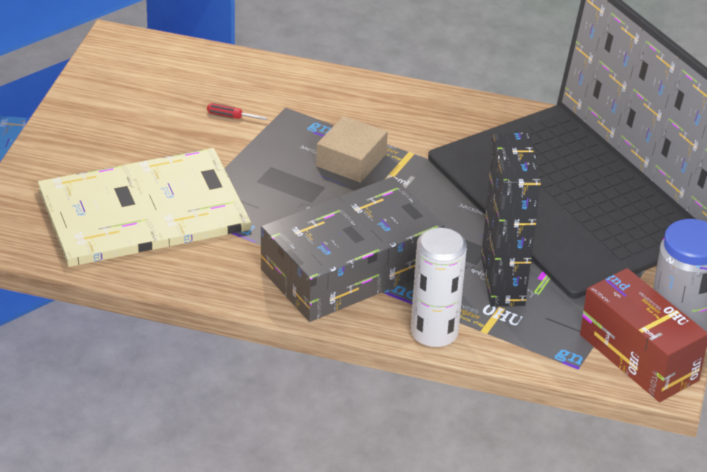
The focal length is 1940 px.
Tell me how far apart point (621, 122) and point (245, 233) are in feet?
1.59

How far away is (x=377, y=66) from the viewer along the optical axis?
158.98 inches

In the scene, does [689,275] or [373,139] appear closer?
[689,275]

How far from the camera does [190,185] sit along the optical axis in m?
2.32

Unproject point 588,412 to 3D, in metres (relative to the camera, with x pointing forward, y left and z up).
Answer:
(2.105, -0.255, -0.192)

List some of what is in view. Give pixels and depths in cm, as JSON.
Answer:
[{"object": "laptop", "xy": [606, 150], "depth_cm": 240.5}, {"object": "can", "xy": [438, 287], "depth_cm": 207.6}]

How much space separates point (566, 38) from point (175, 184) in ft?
6.46

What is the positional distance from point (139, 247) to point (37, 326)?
3.953 feet

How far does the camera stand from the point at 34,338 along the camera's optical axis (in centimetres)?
337.1

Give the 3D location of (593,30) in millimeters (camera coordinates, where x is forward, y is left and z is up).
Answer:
(2379, -294, 252)

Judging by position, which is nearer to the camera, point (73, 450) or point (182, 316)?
point (182, 316)

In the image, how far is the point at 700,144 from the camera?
225.7cm

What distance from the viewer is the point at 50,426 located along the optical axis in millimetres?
3210

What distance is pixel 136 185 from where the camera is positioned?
91.32 inches

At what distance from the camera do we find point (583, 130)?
2434 mm

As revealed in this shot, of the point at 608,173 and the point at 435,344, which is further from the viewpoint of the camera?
the point at 608,173

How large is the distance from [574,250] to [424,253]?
26.8cm

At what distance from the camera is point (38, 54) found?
158.53 inches
